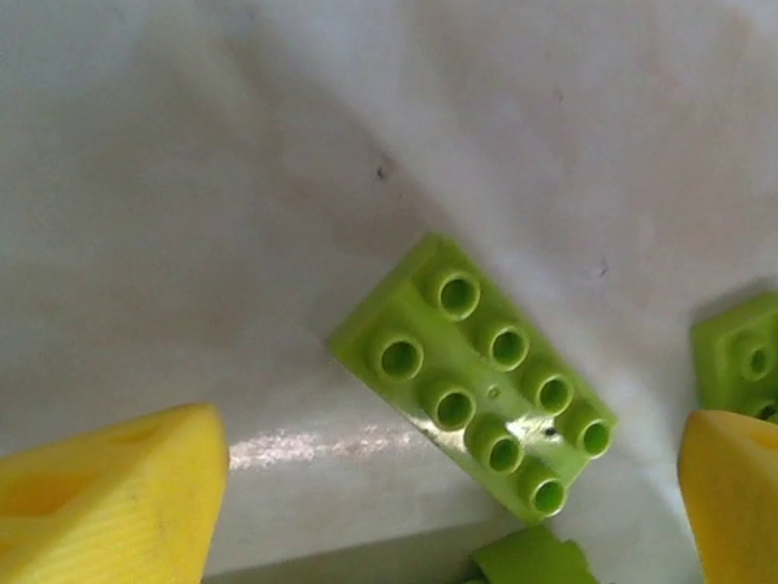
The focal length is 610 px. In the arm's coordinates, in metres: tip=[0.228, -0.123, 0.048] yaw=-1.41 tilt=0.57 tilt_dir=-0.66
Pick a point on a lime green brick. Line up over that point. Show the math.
Lime green brick: at (474, 375)
Spot straight below the gripper: (399, 388)
Gap right in the image ≈ 0.016 m
Gap up in the image ≈ 0.000 m
Image right, in the arm's axes = (cos(yaw), sin(yaw)) = (cos(-1.41), sin(-1.41)) = (0.160, -0.987)
Image up, in the arm's axes = (-sin(yaw), cos(yaw)) = (0.987, 0.160)
Move = gap right × image right + gap up × image up = 0.016 × (0.160, -0.987) + 0.000 × (0.987, 0.160) = (0.003, -0.016) m
Target = tip + move = (0.228, -0.123) + (0.003, -0.016) = (0.231, -0.139) m
Distance to move = √(0.003² + (-0.016)²) = 0.016 m
Lined up already (within 0.02 m)? 0.016 < 0.02, so yes
